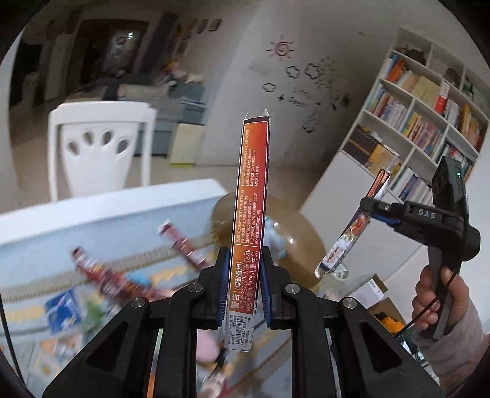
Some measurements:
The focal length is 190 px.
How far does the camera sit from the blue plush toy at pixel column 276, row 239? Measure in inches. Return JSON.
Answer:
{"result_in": 13.0}
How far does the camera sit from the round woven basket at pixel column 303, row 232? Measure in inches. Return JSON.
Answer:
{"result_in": 17.5}
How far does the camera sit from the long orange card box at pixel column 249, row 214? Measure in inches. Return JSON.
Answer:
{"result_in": 4.2}
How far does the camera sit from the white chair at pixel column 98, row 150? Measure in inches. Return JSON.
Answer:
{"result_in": 17.1}
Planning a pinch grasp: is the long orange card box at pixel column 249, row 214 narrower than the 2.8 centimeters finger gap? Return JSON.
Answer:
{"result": true}
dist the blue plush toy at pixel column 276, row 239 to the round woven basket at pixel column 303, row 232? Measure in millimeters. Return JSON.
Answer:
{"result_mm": 147}
